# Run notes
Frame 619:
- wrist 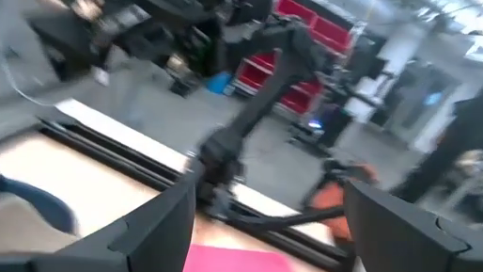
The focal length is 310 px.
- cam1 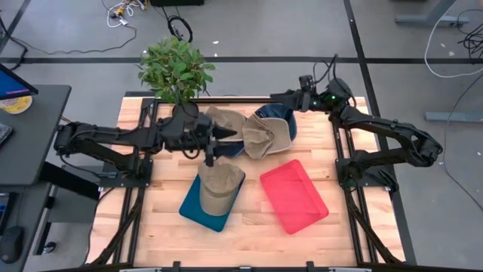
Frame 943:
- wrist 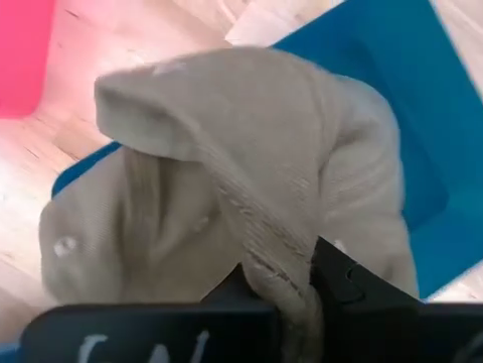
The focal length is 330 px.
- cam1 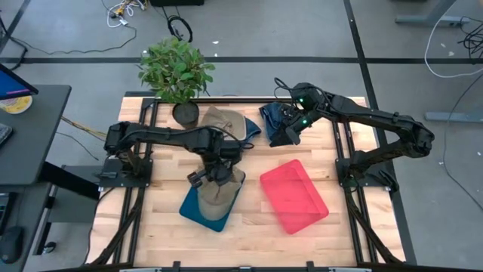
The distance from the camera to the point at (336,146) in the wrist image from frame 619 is 14.6 feet.
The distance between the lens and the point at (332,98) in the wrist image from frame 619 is 14.1 feet.
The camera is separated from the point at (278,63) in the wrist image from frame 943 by 0.3 feet.
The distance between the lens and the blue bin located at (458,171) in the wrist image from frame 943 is 0.8 feet.
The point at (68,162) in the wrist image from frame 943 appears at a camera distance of 0.8 feet.
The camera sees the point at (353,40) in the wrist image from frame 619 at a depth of 14.6 feet.
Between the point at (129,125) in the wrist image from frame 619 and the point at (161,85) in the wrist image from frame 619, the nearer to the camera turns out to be the point at (129,125) in the wrist image from frame 619.
